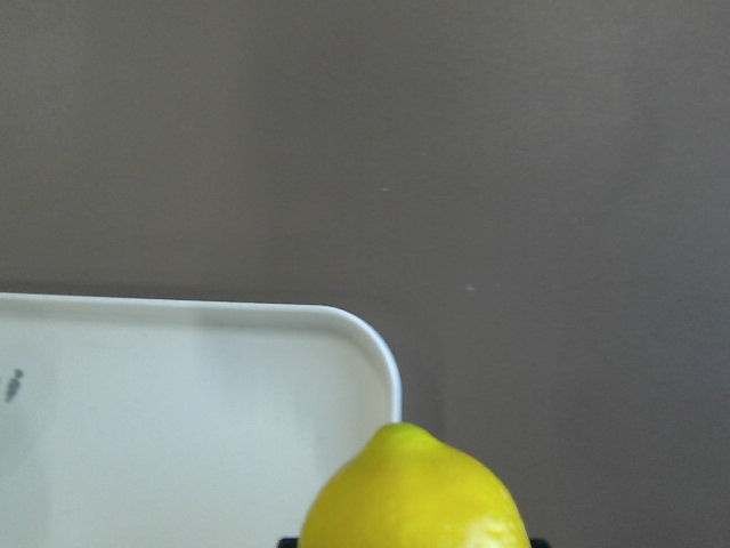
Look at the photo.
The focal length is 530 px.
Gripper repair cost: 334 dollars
In terms of depth, which comes first from the camera: the yellow lemon near (x=413, y=491) or the spot at (x=21, y=506)? -> yellow lemon near (x=413, y=491)
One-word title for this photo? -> Lemon
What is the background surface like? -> It is a plain, dark grey-brown surface.
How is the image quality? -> Slightly soft and grainy
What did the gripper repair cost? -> 334 dollars
